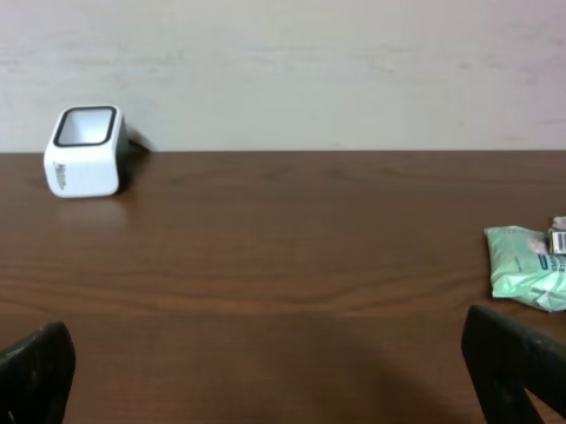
Find which of pixel column 434, row 364 and pixel column 215, row 279 lies farther from the camera.

Pixel column 215, row 279.

dist pixel column 274, row 239 to pixel column 434, row 364?

Approximately 19.3 centimeters.

How far off is pixel column 269, row 218 from whoever took this picture?

Approximately 44.9 centimeters.

Report the depth value at pixel column 127, row 275.

Approximately 35.7 centimeters.

Compare the depth of pixel column 133, row 19 and pixel column 274, row 125; which is closer to the camera?

Pixel column 133, row 19.

